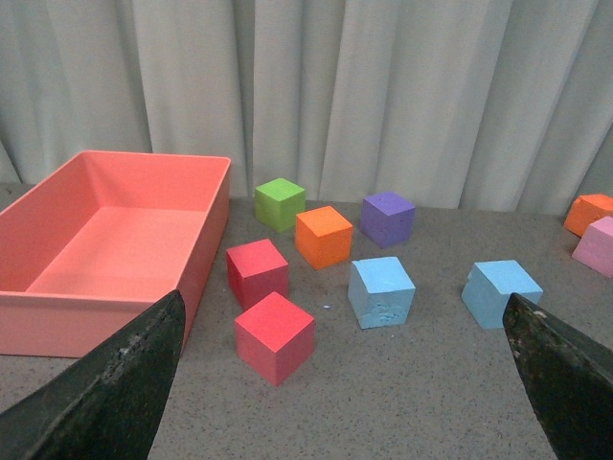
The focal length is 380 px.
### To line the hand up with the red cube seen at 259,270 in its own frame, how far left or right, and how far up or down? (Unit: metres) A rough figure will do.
Left 0.07 metres; down 0.20 metres.

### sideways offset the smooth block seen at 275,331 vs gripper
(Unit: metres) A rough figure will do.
Left 0.04 metres.

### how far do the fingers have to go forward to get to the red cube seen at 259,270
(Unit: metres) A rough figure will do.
0.29 metres.

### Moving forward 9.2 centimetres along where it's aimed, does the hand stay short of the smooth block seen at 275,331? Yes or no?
Yes.

